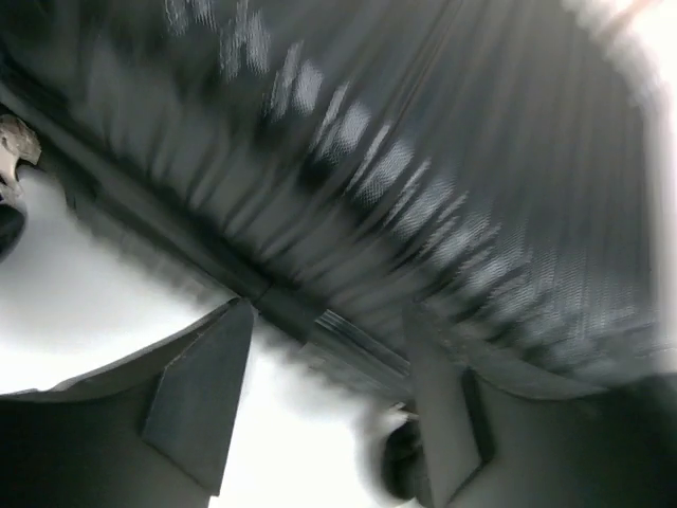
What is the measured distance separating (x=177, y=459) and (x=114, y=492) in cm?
1.7

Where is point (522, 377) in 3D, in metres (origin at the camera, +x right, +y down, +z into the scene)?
(0.034, 0.022, 0.077)

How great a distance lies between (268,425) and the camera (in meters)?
0.33

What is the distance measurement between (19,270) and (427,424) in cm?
29.1

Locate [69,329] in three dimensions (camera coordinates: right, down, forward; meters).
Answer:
(-0.183, 0.047, 0.276)

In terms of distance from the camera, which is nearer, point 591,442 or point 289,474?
point 591,442

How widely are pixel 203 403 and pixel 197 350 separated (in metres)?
0.01

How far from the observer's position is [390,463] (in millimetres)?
369

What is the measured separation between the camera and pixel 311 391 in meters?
0.36

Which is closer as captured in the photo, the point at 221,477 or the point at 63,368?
the point at 221,477

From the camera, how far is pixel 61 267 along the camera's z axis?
285mm

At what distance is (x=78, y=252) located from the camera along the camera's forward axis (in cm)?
29.3

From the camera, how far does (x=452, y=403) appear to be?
81 mm

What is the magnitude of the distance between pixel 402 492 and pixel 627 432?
38.0 cm

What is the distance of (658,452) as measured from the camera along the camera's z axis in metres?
0.03

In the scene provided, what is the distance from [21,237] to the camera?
0.911ft

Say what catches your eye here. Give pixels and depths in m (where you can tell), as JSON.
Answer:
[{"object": "shell", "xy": [423, 159]}, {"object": "wheel", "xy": [397, 466], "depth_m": 0.369}]
